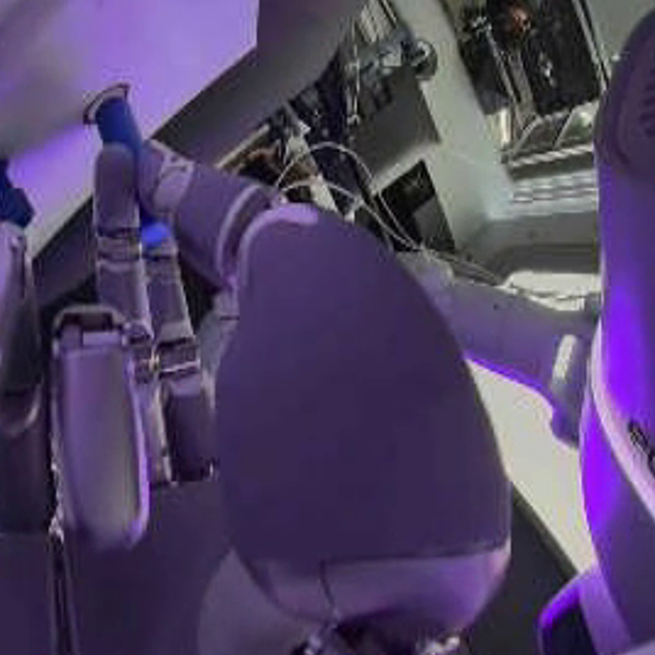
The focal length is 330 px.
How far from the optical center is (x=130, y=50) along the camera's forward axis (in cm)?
8.4

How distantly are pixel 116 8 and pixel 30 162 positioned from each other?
62 mm

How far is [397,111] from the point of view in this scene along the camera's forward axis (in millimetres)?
1424

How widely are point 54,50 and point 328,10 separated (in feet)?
0.833

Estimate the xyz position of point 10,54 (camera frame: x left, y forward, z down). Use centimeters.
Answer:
(7.2, 4.1, -5.3)

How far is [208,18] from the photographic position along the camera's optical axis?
11.1cm

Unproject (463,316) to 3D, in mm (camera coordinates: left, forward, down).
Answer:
(-187, 444, -9)

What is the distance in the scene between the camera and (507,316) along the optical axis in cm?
41.6

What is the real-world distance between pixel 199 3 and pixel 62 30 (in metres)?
0.064

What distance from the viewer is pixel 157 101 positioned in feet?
0.462

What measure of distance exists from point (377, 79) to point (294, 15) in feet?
4.830

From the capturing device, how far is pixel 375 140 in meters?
1.467

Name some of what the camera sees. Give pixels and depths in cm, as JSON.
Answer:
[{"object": "small blue peg", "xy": [113, 116], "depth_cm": 9.0}]

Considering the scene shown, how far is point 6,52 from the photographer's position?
0.039 m

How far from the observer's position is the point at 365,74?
4.605 ft
